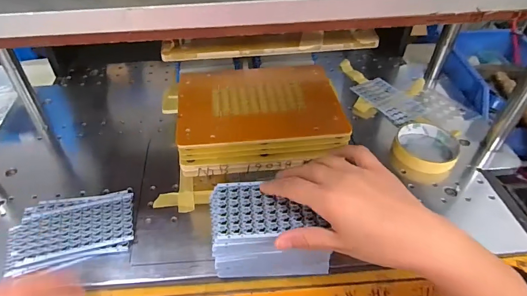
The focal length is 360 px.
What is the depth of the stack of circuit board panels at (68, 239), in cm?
42.0
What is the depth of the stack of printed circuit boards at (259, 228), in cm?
37.2
